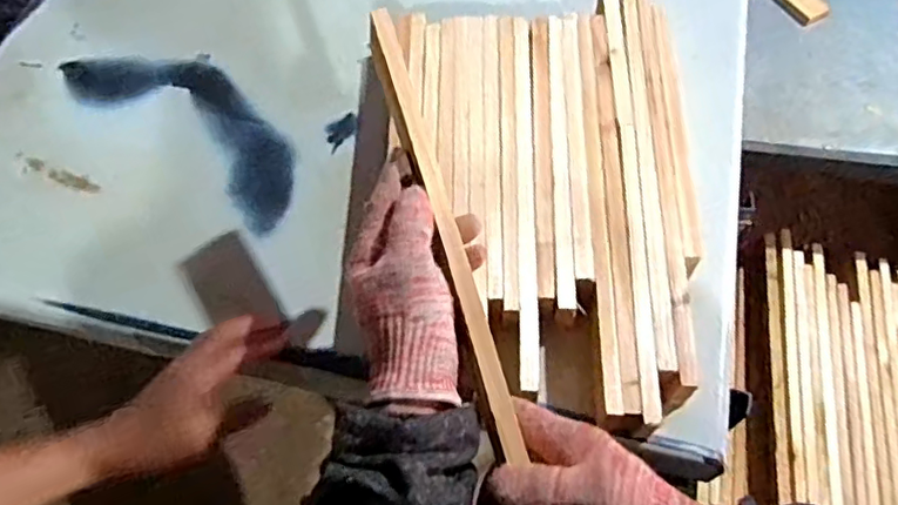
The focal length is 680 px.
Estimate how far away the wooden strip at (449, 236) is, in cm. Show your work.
Edges: (374, 12), (518, 467)
Physical size ~ 32.4 cm
Size in pixels = sqrt((518 - 374)**2 + (467 - 12)**2) = 477 px
Depth = focal length * physical size / size in pixels = 680 * 32.4 / 477 = 46.2 cm
